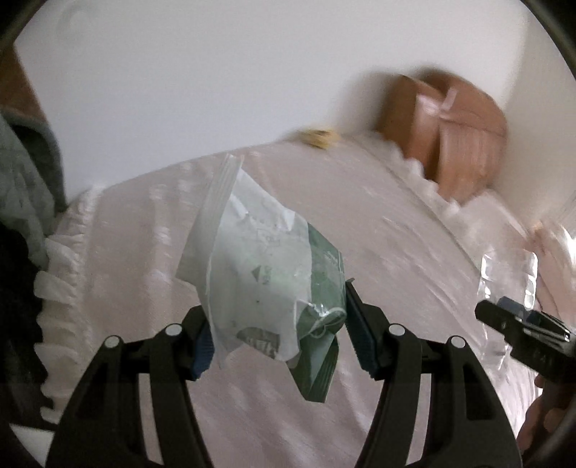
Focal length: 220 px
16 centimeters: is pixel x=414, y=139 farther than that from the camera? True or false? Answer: true
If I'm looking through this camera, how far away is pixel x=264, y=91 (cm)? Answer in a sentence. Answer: Pixel x=264, y=91 sits 32.6 centimeters from the camera.
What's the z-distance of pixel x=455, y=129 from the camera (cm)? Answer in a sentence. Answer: Pixel x=455, y=129 sits 45.2 centimeters from the camera.
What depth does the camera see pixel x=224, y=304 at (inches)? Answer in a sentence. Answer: In camera coordinates, pixel x=224, y=304 has a depth of 2.9 inches.
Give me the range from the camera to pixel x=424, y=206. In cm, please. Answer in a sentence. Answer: Pixel x=424, y=206 has a depth from the camera of 34.8 centimeters.
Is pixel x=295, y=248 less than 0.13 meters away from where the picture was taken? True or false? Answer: true
